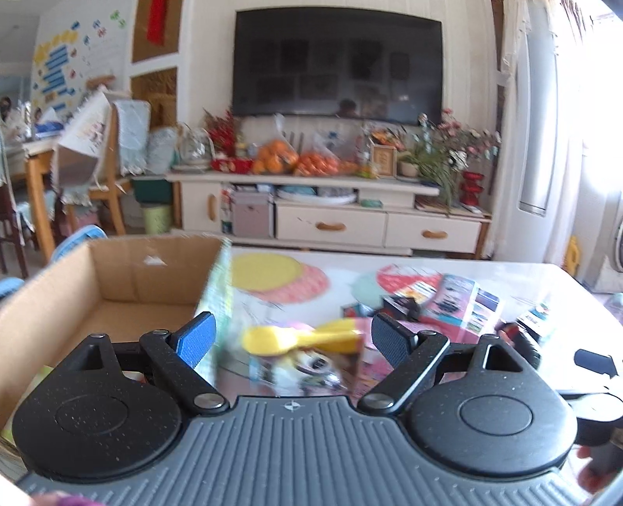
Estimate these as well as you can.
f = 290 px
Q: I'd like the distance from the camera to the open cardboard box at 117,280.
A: Its depth is about 377 mm.
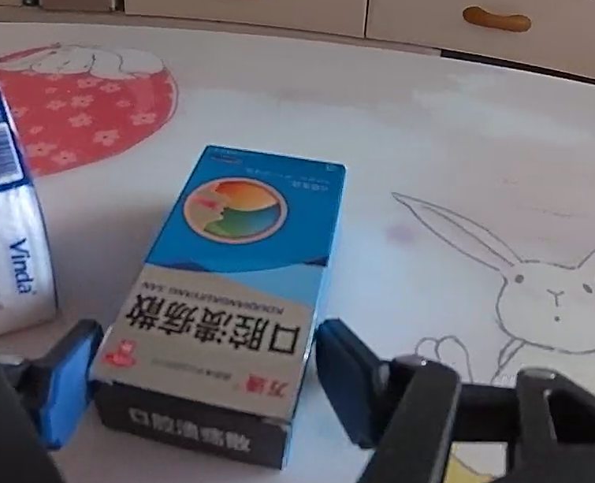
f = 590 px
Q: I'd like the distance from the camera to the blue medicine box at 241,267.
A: Its depth is about 151 mm.
